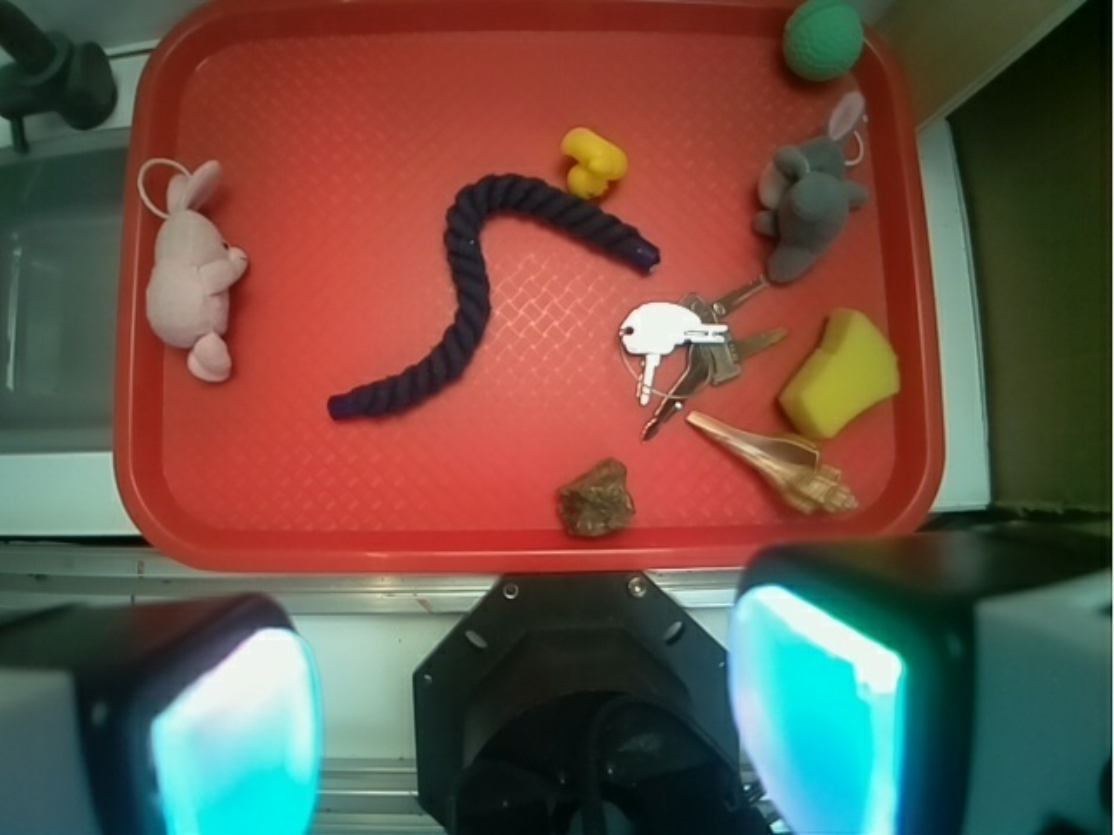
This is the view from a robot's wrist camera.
Would panning the wrist camera slightly right bring the pink bunny nearer the image centre?
A) yes
B) no
B
To slip past the shell without contact, should the gripper travel along the left or right part of the frame?
A) right
B) left
B
If this photo were rotated 180 degrees, which side of the yellow sponge would the pink bunny be on: left or right?
A) right
B) left
A
Pushing it toward the image centre, which direction does the shell go: right or left?
A) left
B) right
A
After mirroring the image horizontally, which of the two has the smaller x coordinate, the grey mouse or the brown rock?
A) the grey mouse
B) the brown rock
A
